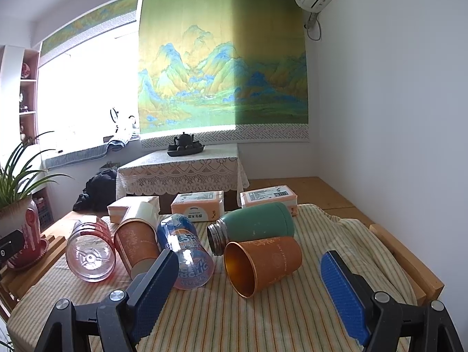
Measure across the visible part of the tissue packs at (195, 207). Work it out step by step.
Physical size ≈ 11.2 cm
Opposite edges: (171, 209), (223, 205)
Size in the image = sqrt((223 - 171)^2 + (209 - 205)^2) = 52 px
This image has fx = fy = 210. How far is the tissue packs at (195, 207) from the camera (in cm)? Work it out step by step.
Distance = focal length * physical size / size in the image = 210 * 11.2 / 52 = 45.2 cm
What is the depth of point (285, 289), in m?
0.26
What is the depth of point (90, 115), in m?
2.04
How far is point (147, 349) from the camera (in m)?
0.16
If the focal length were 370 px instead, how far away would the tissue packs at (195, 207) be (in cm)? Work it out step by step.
Distance = focal length * physical size / size in the image = 370 * 11.2 / 52 = 79.7 cm
